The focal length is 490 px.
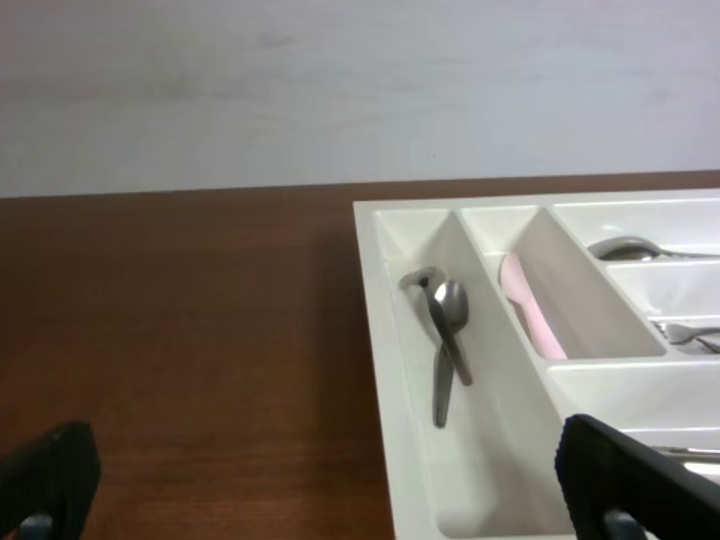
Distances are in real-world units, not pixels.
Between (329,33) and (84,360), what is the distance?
16.27 inches

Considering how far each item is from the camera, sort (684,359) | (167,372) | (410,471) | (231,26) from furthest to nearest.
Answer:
(231,26)
(167,372)
(684,359)
(410,471)

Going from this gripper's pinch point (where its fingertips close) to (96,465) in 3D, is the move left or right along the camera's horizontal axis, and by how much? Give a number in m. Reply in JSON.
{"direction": "left", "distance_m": 0.046}

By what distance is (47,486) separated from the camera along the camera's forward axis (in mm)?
76

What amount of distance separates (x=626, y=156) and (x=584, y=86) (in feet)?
0.378

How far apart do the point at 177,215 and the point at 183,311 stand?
19.0cm

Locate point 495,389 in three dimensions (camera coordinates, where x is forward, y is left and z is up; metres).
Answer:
(0.317, -0.087, -0.076)

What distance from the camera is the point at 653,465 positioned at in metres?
0.073

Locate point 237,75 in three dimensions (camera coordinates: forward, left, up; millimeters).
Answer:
(548, 140, 222)

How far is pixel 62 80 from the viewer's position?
1.754 ft

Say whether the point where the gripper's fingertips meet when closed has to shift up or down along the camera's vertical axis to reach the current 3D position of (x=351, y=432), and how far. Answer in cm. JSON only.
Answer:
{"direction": "down", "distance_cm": 6.7}

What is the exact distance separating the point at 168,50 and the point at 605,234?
495 millimetres

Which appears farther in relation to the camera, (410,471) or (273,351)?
(273,351)

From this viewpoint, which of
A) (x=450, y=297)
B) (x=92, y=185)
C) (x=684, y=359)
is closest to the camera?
(x=684, y=359)

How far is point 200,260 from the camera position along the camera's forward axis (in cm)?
47.0

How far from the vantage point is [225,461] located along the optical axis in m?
0.281

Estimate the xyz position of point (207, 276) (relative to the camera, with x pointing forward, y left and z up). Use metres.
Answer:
(0.444, 0.141, -0.006)

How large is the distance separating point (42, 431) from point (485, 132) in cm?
54.4

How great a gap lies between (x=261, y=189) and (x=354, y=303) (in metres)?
0.264

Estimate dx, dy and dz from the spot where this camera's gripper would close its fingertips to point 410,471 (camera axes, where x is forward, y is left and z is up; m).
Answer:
(0.126, -0.029, -0.057)

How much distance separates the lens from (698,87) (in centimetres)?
59.9

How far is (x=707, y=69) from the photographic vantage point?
1.932 ft

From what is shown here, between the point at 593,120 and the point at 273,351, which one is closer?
the point at 273,351

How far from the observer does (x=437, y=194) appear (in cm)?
59.7

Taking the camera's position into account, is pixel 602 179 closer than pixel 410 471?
No

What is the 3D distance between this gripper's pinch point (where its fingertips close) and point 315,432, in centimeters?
21.7

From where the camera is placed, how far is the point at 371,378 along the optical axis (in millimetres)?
338
